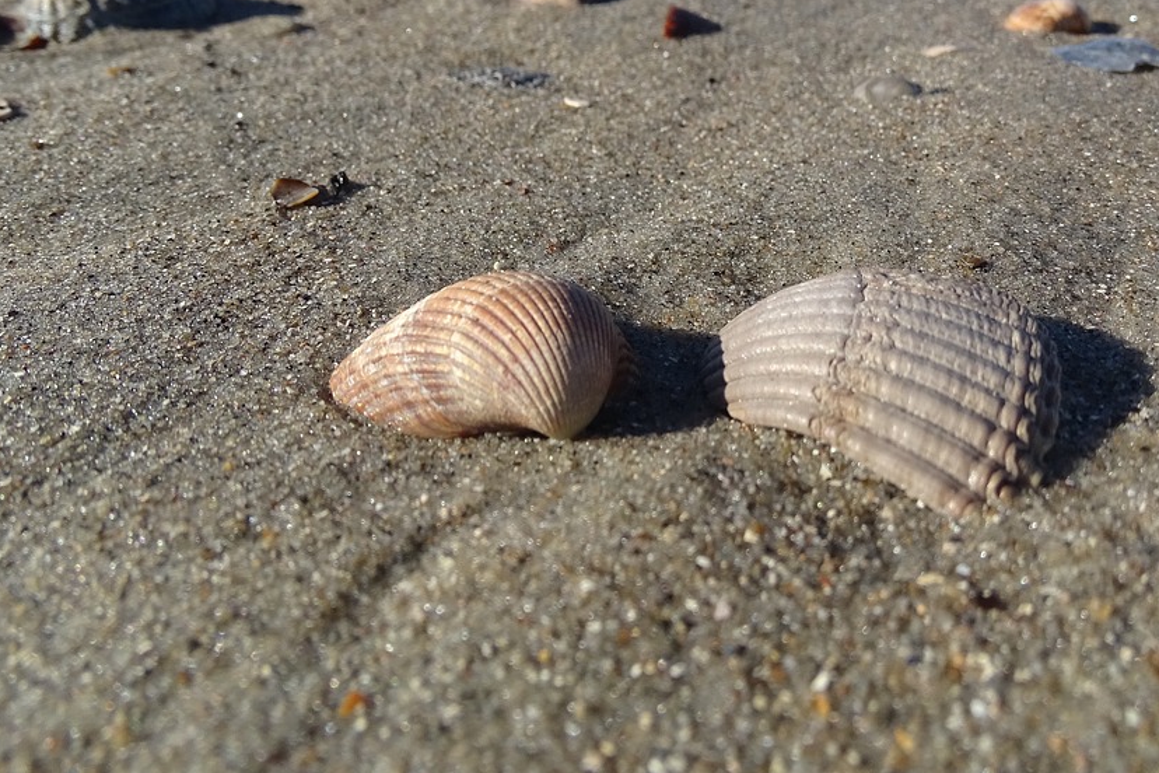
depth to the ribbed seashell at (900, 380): 20 cm
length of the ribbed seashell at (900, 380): 4 cm
